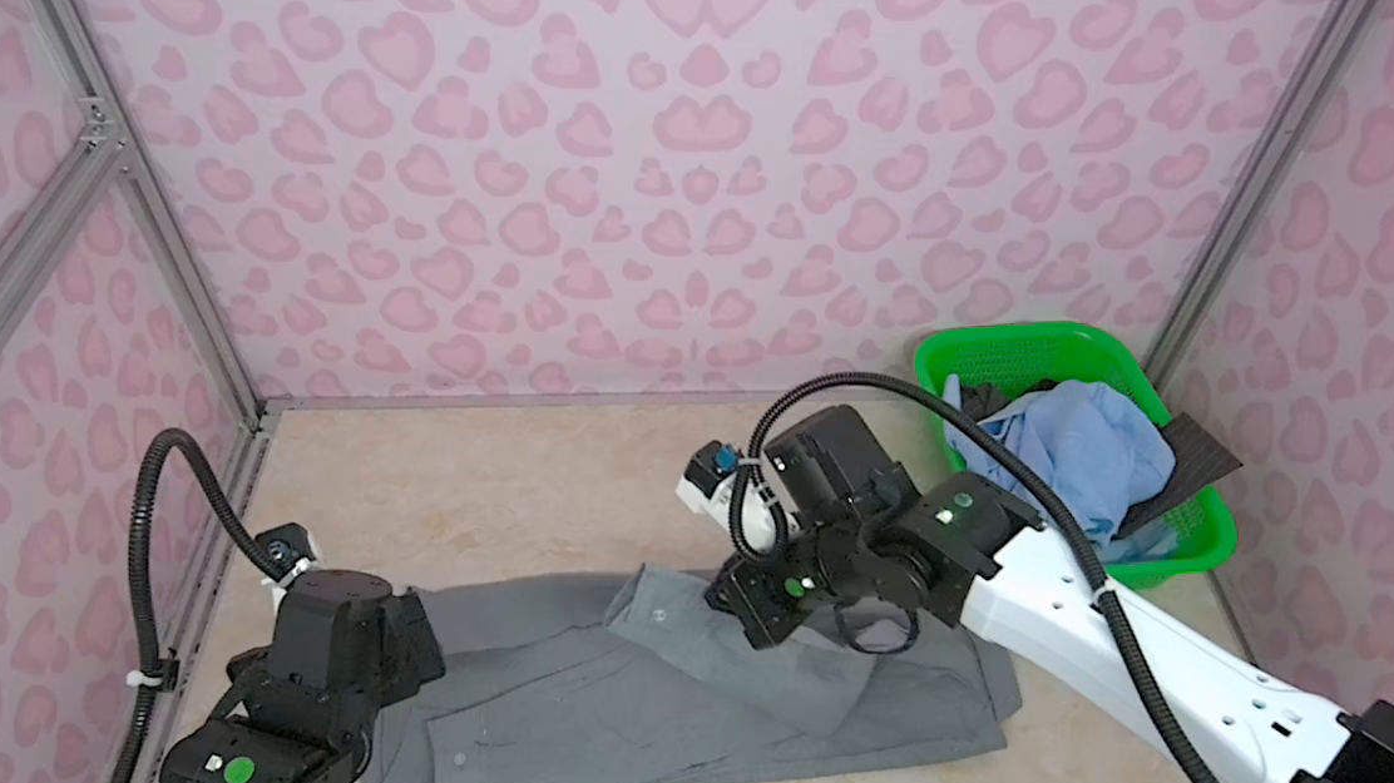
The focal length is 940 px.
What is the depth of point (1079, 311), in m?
1.168
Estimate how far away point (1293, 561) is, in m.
1.010
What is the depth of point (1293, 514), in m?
1.004
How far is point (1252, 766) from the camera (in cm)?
44.2
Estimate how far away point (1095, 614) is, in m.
0.497
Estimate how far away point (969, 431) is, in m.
0.602
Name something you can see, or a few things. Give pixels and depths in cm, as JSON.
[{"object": "black shirt in basket", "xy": [1199, 461], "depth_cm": 100.9}]
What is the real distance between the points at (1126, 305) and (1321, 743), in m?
0.838
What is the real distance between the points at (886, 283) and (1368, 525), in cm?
54.5
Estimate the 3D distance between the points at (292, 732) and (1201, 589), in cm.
96.8
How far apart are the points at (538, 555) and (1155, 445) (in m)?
0.696
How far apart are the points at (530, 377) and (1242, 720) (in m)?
0.936
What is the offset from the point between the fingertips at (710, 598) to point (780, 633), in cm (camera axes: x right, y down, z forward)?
4.4, 1.3, -9.9
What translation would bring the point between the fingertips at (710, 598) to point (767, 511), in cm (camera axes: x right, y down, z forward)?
3.6, -7.5, -9.6
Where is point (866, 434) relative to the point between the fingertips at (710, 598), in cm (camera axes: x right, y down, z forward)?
8.9, -12.8, -17.4
